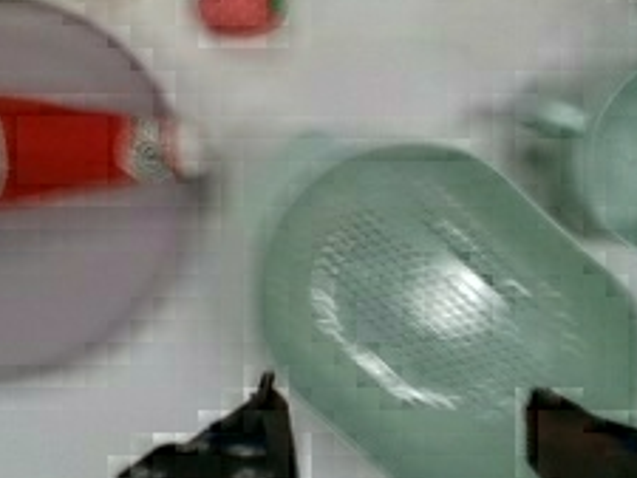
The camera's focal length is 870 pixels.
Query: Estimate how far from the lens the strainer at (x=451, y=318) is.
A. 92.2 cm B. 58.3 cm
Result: B
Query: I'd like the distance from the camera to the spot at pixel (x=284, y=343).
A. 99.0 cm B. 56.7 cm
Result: B
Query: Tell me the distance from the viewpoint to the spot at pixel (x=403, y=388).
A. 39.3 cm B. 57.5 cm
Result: B
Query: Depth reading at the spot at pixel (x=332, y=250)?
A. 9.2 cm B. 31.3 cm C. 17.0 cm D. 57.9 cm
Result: D
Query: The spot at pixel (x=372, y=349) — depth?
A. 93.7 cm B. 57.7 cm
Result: B
